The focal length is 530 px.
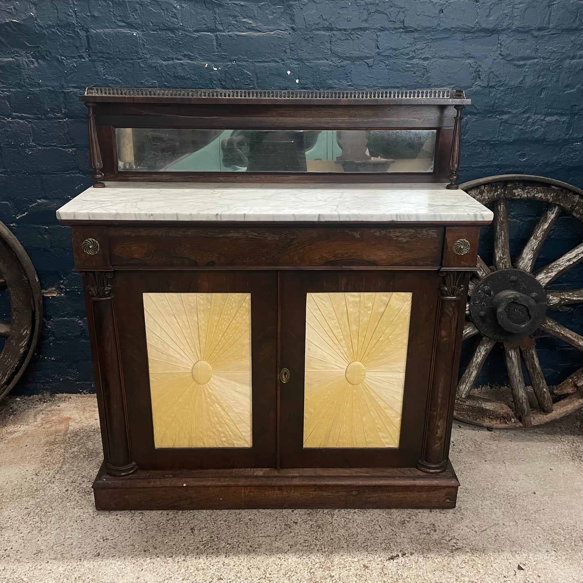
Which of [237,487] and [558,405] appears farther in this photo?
[558,405]

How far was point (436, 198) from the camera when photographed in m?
1.73

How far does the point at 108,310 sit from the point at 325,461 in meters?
0.90

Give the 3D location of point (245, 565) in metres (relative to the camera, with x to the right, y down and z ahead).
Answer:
(-0.14, 0.84, 1.63)

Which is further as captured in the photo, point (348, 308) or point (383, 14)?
point (383, 14)

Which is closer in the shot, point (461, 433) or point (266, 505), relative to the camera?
point (266, 505)

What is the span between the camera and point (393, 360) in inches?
68.4

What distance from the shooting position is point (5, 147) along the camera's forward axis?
7.11 ft

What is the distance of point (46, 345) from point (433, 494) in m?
1.78

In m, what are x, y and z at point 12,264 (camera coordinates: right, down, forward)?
(-1.18, -0.11, 2.24)

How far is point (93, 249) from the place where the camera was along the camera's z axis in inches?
61.4

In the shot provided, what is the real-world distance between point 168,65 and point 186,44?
0.35 feet

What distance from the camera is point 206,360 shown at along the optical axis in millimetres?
1732

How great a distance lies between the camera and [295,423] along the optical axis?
1802mm

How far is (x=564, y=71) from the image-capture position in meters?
2.13

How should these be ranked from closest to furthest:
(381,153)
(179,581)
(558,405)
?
(179,581), (381,153), (558,405)

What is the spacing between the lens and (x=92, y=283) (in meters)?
1.61

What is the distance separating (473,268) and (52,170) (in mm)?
1711

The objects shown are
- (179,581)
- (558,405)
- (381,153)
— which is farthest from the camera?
(558,405)

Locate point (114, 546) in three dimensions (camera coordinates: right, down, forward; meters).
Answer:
(-0.57, 0.82, 1.70)

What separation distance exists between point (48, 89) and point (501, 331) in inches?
82.0

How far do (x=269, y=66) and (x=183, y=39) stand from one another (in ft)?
1.13

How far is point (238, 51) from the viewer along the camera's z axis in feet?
6.79
